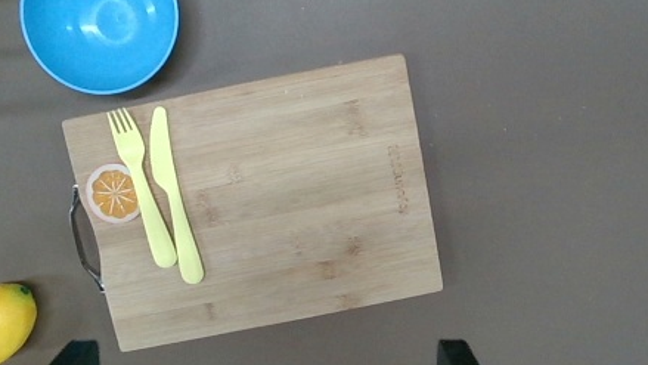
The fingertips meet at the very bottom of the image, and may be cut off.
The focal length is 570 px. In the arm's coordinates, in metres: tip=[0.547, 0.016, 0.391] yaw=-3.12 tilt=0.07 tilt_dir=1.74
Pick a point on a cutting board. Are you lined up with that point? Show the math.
Cutting board: pixel (298, 166)
Going straight down, the gripper lands at: (290, 136)
Offset right in the picture ~ 0.007 m
Offset up in the picture ~ -0.028 m
Picture right, in the arm's axes = (cos(yaw), sin(yaw)) = (cos(-3.12), sin(-3.12)) = (-1.000, -0.022)
Picture up, in the arm's axes = (-sin(yaw), cos(yaw)) = (0.022, -1.000)
Move = offset right * picture right + offset up * picture up = 0.007 * (-1.000, -0.022) + (-0.028) * (0.022, -1.000) = (-0.008, 0.028) m
Target = tip + move = (0.547, 0.016) + (-0.008, 0.028) = (0.539, 0.044) m
Distance to move = sqrt((-0.008)**2 + 0.028**2) = 0.029 m
Lined up (within 0.02 m)? 0.029 >= 0.02, so no
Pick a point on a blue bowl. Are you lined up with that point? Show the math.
Blue bowl: pixel (99, 12)
Going straight down, the gripper lands at: (290, 136)
Offset right in the picture ~ -0.173 m
Offset up in the picture ~ 0.119 m
Picture right, in the arm's axes = (cos(yaw), sin(yaw)) = (cos(-3.12), sin(-3.12)) = (-1.000, -0.022)
Picture up, in the arm's axes = (-sin(yaw), cos(yaw)) = (0.022, -1.000)
Move = offset right * picture right + offset up * picture up = -0.173 * (-1.000, -0.022) + 0.119 * (0.022, -1.000) = (0.176, -0.115) m
Target = tip + move = (0.547, 0.016) + (0.176, -0.115) = (0.723, -0.099) m
Distance to move = sqrt(0.176**2 + (-0.115)**2) = 0.210 m
Lined up (within 0.02 m)? 0.210 >= 0.02, so no
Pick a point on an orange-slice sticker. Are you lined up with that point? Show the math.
Orange-slice sticker: pixel (109, 189)
Going straight down, the gripper lands at: (290, 136)
Offset right in the picture ~ -0.173 m
Offset up in the picture ~ -0.047 m
Picture right, in the arm's axes = (cos(yaw), sin(yaw)) = (cos(-3.12), sin(-3.12)) = (-1.000, -0.022)
Picture up, in the arm's axes = (-sin(yaw), cos(yaw)) = (0.022, -1.000)
Move = offset right * picture right + offset up * picture up = -0.173 * (-1.000, -0.022) + (-0.047) * (0.022, -1.000) = (0.172, 0.051) m
Target = tip + move = (0.547, 0.016) + (0.172, 0.051) = (0.719, 0.067) m
Distance to move = sqrt(0.172**2 + 0.051**2) = 0.179 m
Lined up (within 0.02 m)? 0.179 >= 0.02, so no
